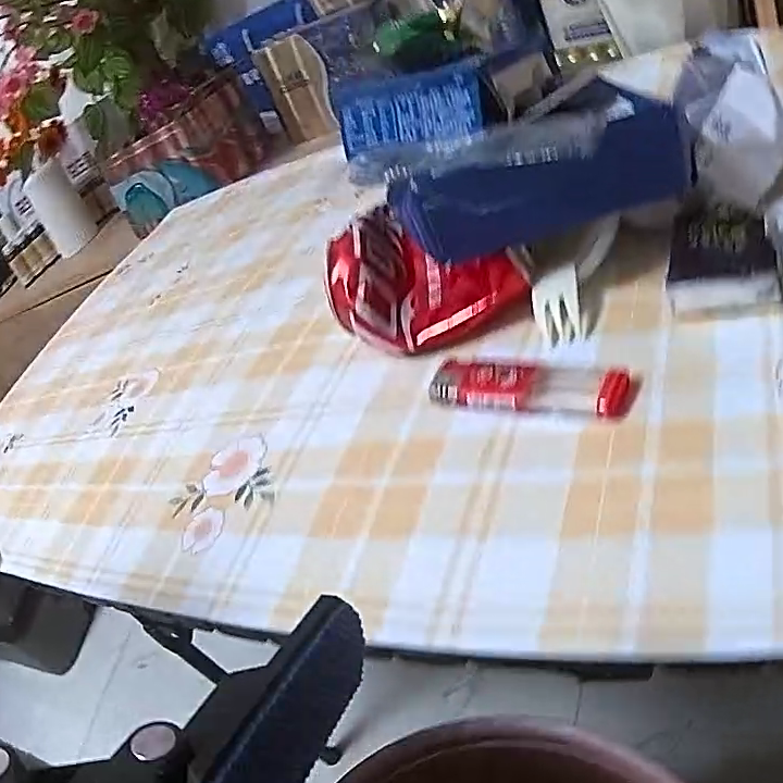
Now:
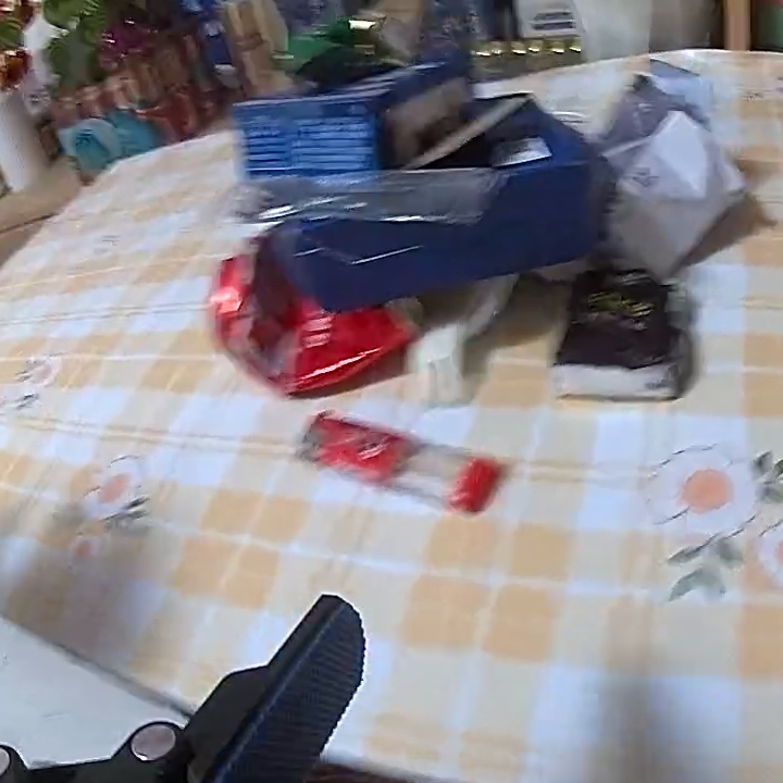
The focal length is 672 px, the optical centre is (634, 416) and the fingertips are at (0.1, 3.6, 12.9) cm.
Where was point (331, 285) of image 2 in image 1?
[452, 237]
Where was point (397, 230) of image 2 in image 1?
[515, 175]
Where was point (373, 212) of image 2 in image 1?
[493, 159]
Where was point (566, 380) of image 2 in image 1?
[682, 298]
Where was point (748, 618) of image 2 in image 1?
out of view
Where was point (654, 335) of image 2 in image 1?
[755, 254]
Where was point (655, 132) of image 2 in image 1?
[723, 86]
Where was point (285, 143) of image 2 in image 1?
[390, 118]
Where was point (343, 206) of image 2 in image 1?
[461, 157]
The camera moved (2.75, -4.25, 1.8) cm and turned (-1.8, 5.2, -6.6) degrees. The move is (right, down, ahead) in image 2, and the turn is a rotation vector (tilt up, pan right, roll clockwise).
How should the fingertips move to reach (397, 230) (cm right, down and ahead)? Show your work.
Same point in image 1: (515, 175)
Lens distortion: noticeable, but triangulation still works here
Corrected for the turn = (515, 175) rotated by (1.8, -5.2, 6.6) degrees = (480, 130)
Disparity in y = 130 - 230 = -100 px
Pixels from centre = 130 - 416 = -286 px
Depth = (focal length * move down - pixels from centre * move ahead) / disparity = (672 * (-4.25) - (-286) * 1.8) / (-100) = (-2856 - (-514.8)) / (-100) = -2341.2 / (-100) = 23.4 cm
Right of the camera ~ -8.9 cm
Down from the camera ~ -7.0 cm
Offset = (right, down, depth) - fingertips = (-8.9, -7.0, 23.4) - (0.1, 3.6, 12.9) = (-9.0, -10.6, 10.5) cm
Is that point where the fingertips would close? no
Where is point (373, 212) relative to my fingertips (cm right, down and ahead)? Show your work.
Same point in image 1: (493, 159)
Lens distortion: noticeable, but triangulation still works here
Corrected for the turn = (493, 159) rotated by (1.8, -5.2, 6.6) degrees = (459, 110)
Disparity in y = 110 - 212 = -102 px
Pixels from centre = 110 - 416 = -306 px
Depth = (focal length * move down - pixels from centre * move ahead) / disparity = (672 * (-4.25) - (-306) * 1.8) / (-102) = (-2856 - (-550.8)) / (-102) = -2305.2 / (-102) = 22.6 cm
Right of the camera ~ -9.6 cm
Down from the camera ~ -7.5 cm
Offset = (right, down, depth) - fingertips = (-9.6, -7.5, 22.6) - (0.1, 3.6, 12.9) = (-9.7, -11.1, 9.7) cm
Is that point where the fingertips would close? no
